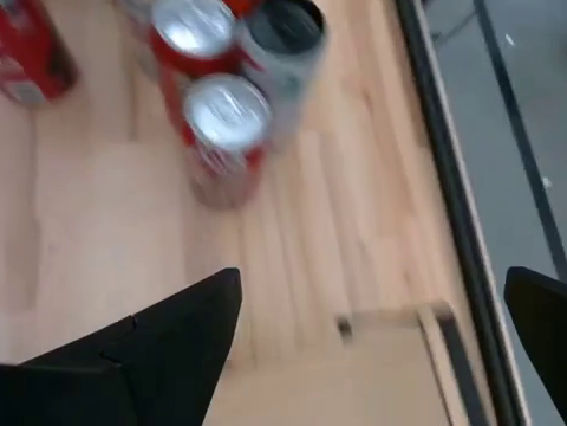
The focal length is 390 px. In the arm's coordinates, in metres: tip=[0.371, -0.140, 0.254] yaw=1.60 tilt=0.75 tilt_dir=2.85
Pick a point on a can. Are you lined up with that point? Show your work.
Can: at (227, 144)
Where the gripper would land, going straight down: (269, 331)
Gap right in the picture: about -0.051 m
Gap up in the picture: about 0.110 m
Picture right, in the arm's axes = (cos(yaw), sin(yaw)) = (cos(1.60), sin(1.60)) = (-0.029, 1.000)
Picture up, in the arm's axes = (-sin(yaw), cos(yaw)) = (-1.000, -0.029)
Move = gap right * picture right + gap up * picture up = -0.051 * (-0.029, 1.000) + 0.110 * (-1.000, -0.029) = (-0.109, -0.054) m
Goal = tip + move = (0.371, -0.140) + (-0.109, -0.054) = (0.262, -0.194) m
Distance to move = sqrt((-0.109)^2 + (-0.054)^2) = 0.122 m
Lined up (within 0.02 m)? 0.122 >= 0.02, so no
